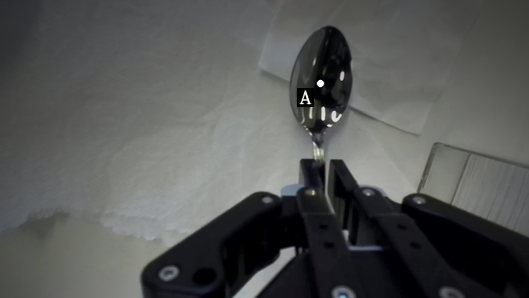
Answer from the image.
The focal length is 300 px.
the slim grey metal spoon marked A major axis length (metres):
0.06
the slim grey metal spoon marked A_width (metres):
0.03
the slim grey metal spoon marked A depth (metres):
0.16
